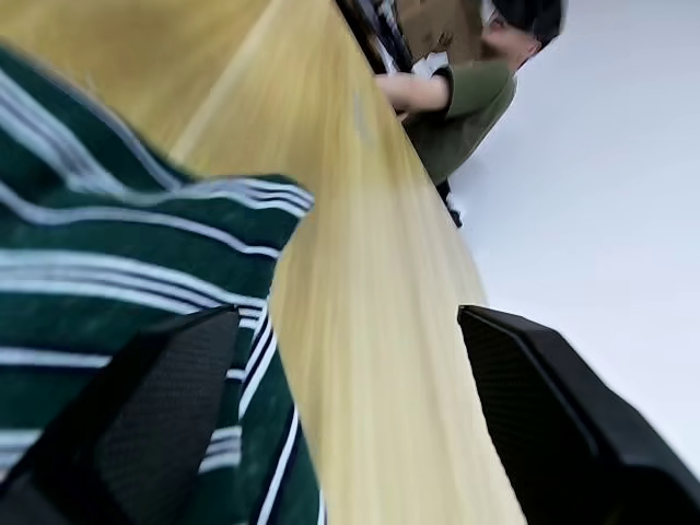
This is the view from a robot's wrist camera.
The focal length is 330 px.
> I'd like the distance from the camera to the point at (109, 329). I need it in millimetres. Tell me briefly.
It's about 105mm away.
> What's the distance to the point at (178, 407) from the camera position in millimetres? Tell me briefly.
Its depth is about 71mm.
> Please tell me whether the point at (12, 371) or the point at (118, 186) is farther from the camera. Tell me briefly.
Looks like the point at (118, 186).
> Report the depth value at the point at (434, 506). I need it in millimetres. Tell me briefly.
Approximately 244mm.
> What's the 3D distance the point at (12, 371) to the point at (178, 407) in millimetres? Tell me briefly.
roughly 50mm
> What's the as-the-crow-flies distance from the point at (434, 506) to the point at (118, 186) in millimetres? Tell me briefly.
It's about 277mm.
